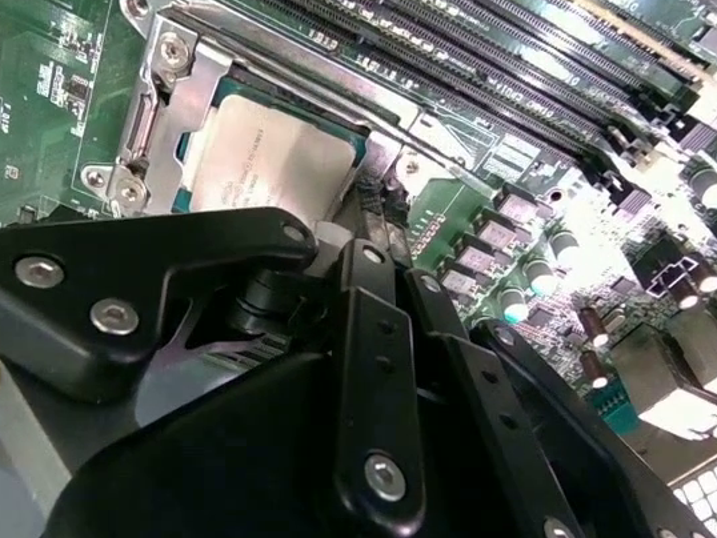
Q1. Find the distance between point 420,458 and point 629,305. Report lengths in cm. A rough figure will do. Write numbers in words.
A1. fourteen centimetres

Q2. What is the depth value of point 695,176 (cm)? A rough figure will do. Write numbers in words.
A2. fifteen centimetres

Q3. Point to the green motherboard. Not visible? Then just say NOT_FOUND.
A3. 27,95

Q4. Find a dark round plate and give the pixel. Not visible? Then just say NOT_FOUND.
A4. NOT_FOUND

